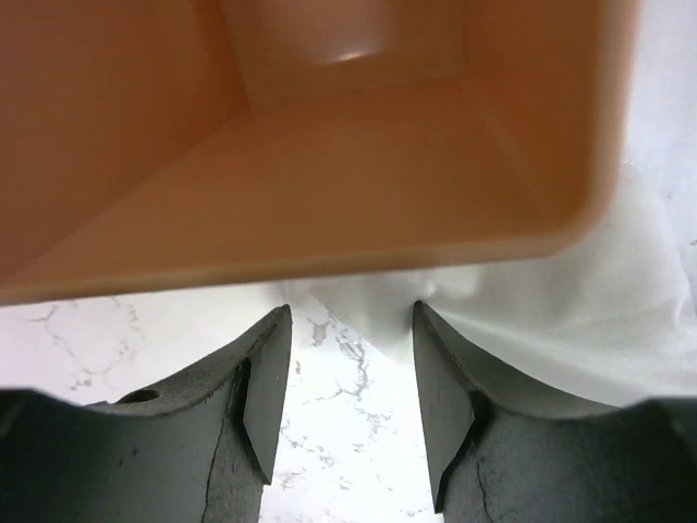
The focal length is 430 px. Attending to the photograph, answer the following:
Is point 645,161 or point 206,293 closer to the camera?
point 645,161

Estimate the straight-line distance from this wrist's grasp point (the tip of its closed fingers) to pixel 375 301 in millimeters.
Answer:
10

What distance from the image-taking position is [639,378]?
152 millimetres

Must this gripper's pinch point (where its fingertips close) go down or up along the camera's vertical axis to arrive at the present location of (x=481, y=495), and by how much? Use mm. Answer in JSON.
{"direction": "down", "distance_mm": 20}

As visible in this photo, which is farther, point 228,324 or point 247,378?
point 228,324

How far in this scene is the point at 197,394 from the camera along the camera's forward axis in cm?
7.4

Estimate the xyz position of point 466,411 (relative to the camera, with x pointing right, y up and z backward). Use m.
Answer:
(0.020, -0.027, -0.078)

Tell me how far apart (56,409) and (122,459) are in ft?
0.04

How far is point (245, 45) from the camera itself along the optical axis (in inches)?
4.40

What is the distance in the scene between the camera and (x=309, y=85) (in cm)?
11.5

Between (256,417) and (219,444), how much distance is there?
2.5 centimetres

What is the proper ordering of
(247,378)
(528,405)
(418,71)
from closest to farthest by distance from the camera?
1. (528,405)
2. (247,378)
3. (418,71)

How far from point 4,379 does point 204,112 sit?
188 mm

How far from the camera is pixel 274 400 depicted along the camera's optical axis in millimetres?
119

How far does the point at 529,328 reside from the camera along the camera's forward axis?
0.477ft

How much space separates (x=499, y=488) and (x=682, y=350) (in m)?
0.12

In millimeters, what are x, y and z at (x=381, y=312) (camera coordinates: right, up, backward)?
(10, -17, -153)

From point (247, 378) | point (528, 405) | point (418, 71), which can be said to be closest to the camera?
point (528, 405)

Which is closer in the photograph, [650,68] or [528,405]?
[528,405]

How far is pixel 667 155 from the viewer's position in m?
0.11

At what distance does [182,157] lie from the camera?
0.09 m

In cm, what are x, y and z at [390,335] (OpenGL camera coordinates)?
(1.3, -2.7, -15.8)

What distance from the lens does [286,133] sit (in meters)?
0.10

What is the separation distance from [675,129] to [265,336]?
120 mm

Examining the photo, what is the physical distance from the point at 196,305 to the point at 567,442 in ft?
0.47

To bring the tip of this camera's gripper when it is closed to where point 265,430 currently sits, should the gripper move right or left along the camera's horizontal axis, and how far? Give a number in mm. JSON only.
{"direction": "left", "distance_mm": 21}

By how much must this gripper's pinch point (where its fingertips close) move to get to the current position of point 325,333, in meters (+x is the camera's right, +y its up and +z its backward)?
(-0.010, -0.008, -0.012)
